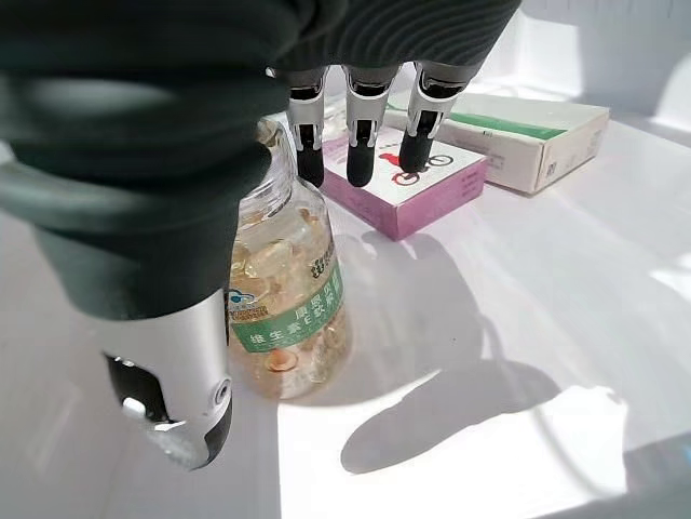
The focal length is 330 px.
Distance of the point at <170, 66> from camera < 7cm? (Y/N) Y
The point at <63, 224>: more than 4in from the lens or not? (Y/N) N
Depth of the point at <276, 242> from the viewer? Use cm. about 10.6cm
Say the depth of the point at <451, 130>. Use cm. about 23.8cm
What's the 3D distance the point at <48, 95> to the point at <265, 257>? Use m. about 0.070m
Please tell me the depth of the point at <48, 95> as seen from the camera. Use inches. about 1.5in
